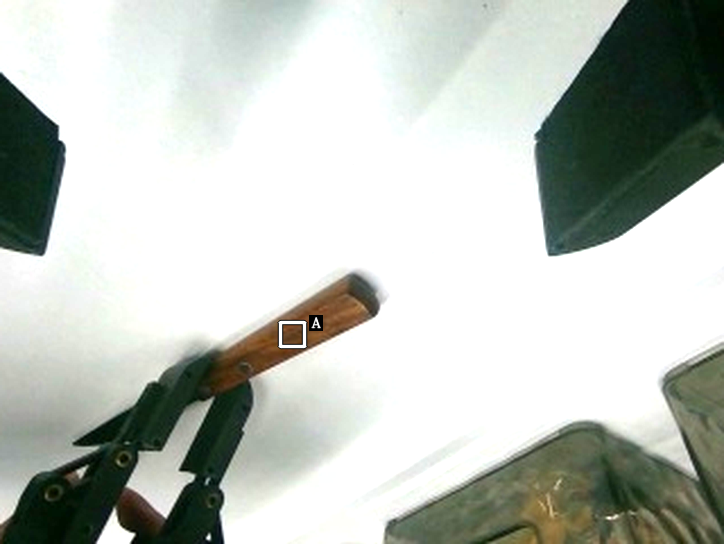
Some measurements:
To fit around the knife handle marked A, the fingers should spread 1.6 cm.
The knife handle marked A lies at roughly 18.4 cm from the camera.
